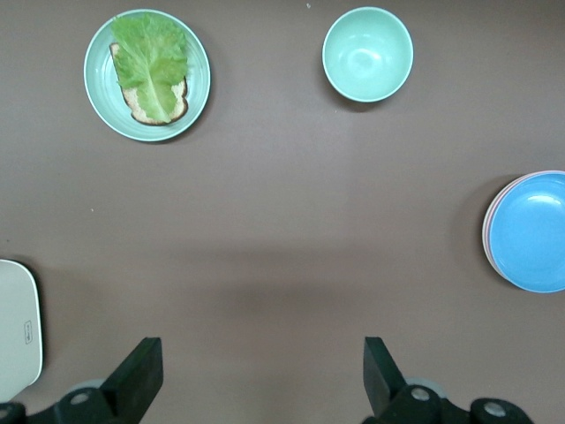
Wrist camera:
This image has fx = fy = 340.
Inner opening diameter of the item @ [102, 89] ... 18.9 cm
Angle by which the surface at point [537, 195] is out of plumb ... 84 degrees
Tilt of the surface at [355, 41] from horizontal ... 13 degrees
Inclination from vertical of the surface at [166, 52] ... 73 degrees
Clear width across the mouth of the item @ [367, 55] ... 12.6 cm
